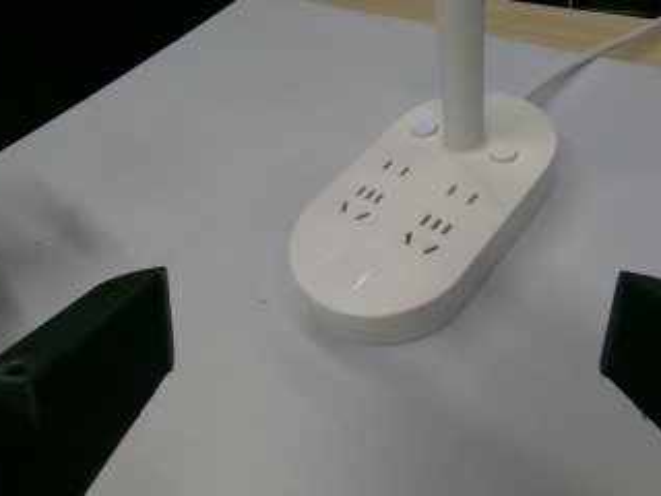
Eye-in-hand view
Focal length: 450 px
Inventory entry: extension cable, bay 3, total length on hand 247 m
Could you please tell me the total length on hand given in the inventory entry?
247 m
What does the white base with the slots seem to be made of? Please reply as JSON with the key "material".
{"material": "plastic"}
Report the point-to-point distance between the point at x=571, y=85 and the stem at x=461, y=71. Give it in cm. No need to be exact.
15 cm
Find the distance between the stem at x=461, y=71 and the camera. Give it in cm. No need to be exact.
22 cm
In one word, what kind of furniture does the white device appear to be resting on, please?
Table
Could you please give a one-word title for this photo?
Outlets
